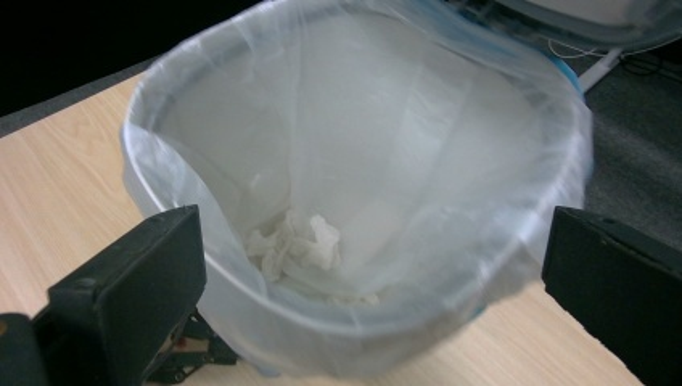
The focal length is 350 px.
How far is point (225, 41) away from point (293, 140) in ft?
0.347

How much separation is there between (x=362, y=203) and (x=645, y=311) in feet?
0.942

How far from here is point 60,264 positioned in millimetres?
363

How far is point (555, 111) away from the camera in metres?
0.180

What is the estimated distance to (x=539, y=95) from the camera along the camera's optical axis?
0.624 ft

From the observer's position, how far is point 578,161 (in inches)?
6.22

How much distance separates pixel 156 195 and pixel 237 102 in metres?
0.113

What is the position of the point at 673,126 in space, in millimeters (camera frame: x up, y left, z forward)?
(272, -1362, 1424)

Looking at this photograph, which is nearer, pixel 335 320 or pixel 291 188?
pixel 335 320

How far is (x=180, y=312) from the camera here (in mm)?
77

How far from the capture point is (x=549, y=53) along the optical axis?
19.2cm

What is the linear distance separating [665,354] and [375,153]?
257 mm

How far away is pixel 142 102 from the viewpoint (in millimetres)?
163

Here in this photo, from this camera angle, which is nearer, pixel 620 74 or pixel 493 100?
pixel 493 100

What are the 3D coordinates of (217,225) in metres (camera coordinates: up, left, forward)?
(-0.014, 0.050, 0.142)

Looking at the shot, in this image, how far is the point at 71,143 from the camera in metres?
0.444

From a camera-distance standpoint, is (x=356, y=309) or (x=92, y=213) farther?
(x=92, y=213)
